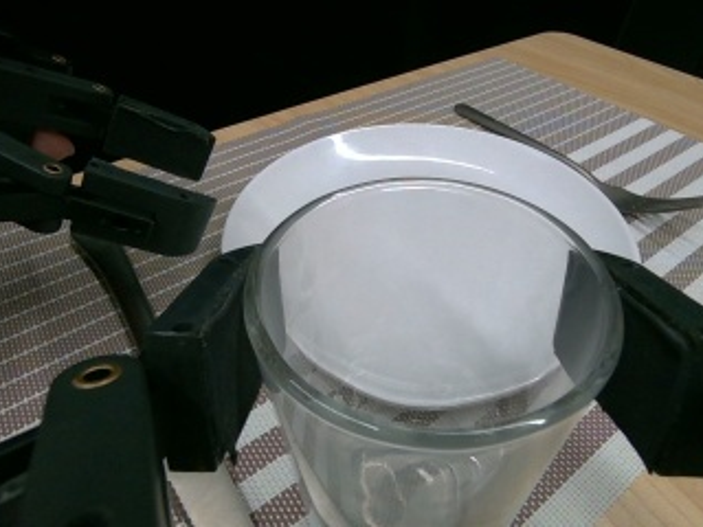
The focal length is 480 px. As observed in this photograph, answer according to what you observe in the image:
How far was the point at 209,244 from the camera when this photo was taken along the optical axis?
25.9 centimetres

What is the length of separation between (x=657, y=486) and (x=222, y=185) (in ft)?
0.866

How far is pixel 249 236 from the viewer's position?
24.0 cm

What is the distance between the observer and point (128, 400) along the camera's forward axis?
6.2cm

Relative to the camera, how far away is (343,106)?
37.6 cm

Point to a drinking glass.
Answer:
(431,363)

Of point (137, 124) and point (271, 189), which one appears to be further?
point (271, 189)

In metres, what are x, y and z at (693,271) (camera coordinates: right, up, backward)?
(0.176, -0.004, -0.234)

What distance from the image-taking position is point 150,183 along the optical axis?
157 mm

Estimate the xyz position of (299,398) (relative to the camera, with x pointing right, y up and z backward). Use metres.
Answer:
(-0.007, -0.018, -0.065)

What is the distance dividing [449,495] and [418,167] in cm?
24.7

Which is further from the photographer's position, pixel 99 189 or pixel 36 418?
pixel 36 418

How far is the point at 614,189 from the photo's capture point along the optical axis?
0.281m

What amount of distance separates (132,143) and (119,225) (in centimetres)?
6.3

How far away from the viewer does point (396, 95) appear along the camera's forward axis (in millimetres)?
387

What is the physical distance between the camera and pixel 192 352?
68 mm

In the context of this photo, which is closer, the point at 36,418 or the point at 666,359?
the point at 666,359

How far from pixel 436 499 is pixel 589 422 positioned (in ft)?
0.443
